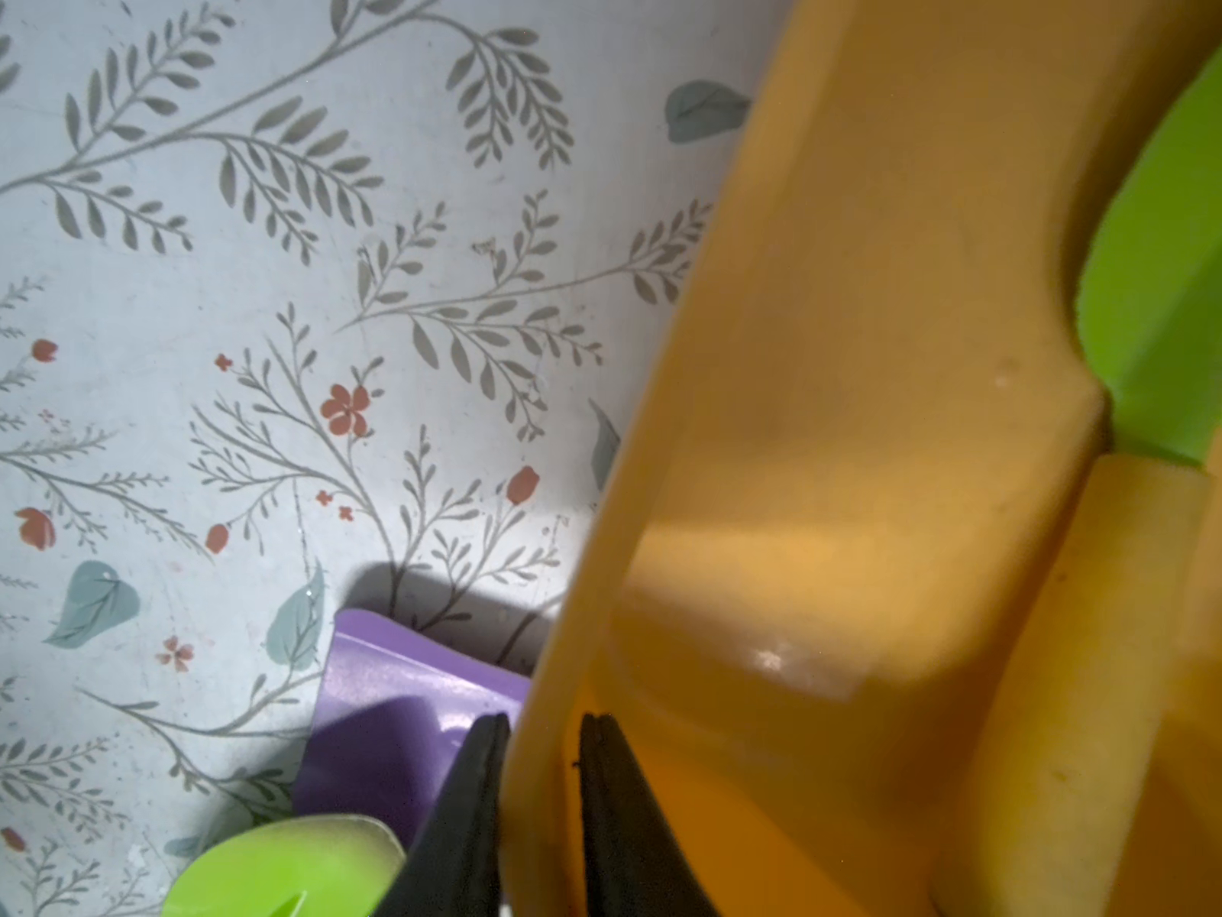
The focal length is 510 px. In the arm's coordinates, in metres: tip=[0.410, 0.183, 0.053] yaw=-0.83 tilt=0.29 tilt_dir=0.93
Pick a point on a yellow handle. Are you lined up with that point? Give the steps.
Yellow handle: at (1049, 800)
Spot straight below the gripper: (562, 622)
Offset right in the image: about 0.103 m
Offset up in the image: about -0.019 m
Image right, in the arm's axes = (cos(yaw), sin(yaw)) = (cos(-0.83), sin(-0.83)) = (0.675, -0.738)
Image up, in the arm's axes = (-sin(yaw), cos(yaw)) = (0.738, 0.675)
Move = offset right * image right + offset up * image up = 0.103 * (0.675, -0.738) + (-0.019) * (0.738, 0.675) = (0.056, -0.089) m
Goal = tip + move = (0.410, 0.183) + (0.056, -0.089) = (0.466, 0.094) m
Distance to move = sqrt(0.056^2 + (-0.089)^2) = 0.105 m
Lined up (within 0.02 m)? 0.105 >= 0.02, so no
